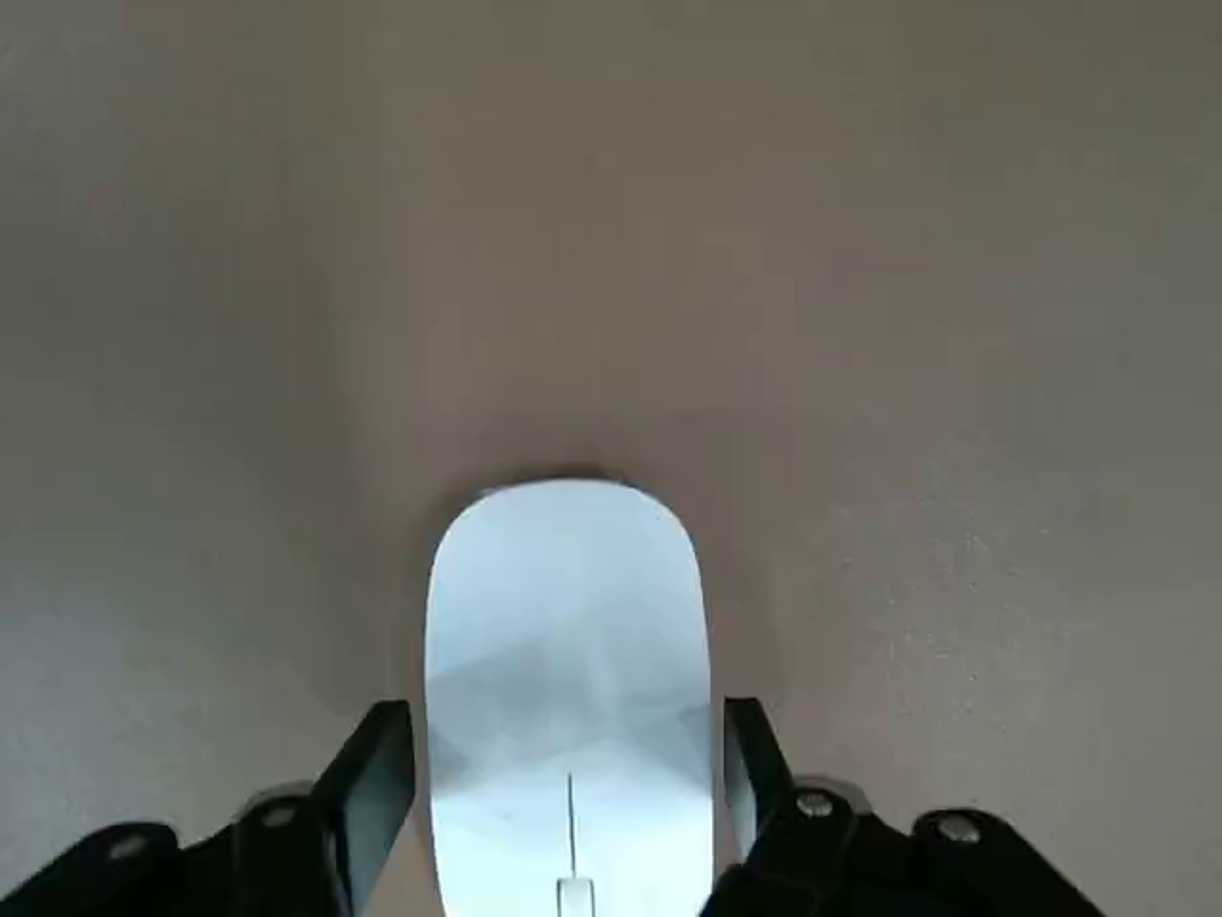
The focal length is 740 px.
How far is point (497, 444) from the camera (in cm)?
16.8
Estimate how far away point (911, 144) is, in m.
0.17
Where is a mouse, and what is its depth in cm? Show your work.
Position in the image: (566, 631)
Edges: (424, 698), (709, 698)
Size in pixels = 709 - 424 = 285 px
Actual size: about 5.9 cm
Distance from the camera = focal length * actual size / size in pixels = 740 * 5.9 / 285 = 15.3 cm
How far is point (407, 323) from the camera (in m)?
0.17
